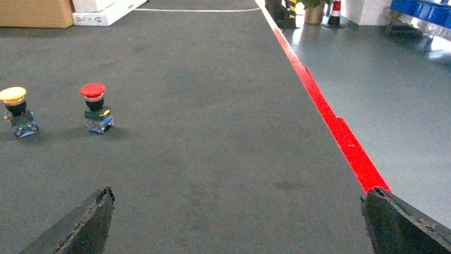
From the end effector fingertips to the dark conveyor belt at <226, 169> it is 35.3 centimeters.
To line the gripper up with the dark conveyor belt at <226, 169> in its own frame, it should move 1.3 centimeters to the right and 21.0 centimeters down.
